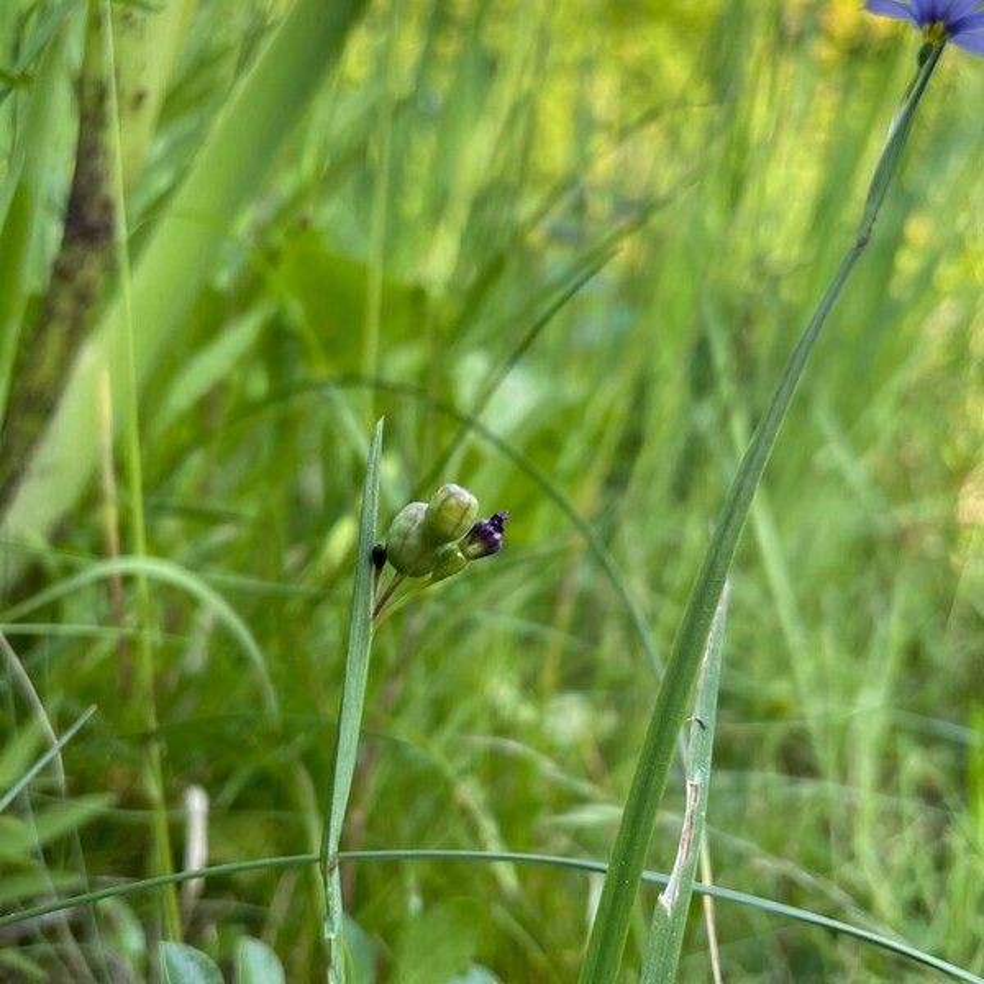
(1) Q: distance between the narrow green leaf at (710, 592) and the surface at (973, 23)?
Solution: Roughly 1.9 inches.
(2) dist the green seed pod at (410, 542) to the surface at (441, 523)?
Solution: Roughly 0.1 inches.
(3) I want to know how far the narrow green leaf at (710, 592) is from the camera.
Solution: Roughly 5.6 inches.
(4) Please tell me the depth of the green seed pod at (410, 542) as seen from the camera.
Solution: Roughly 6.2 inches.
(5) Estimate the distance from the camera to the surface at (441, 523).
Solution: Roughly 6.2 inches.
(6) how far away is the surface at (973, 40) from the camera in this shot
Solution: Roughly 6.3 inches.
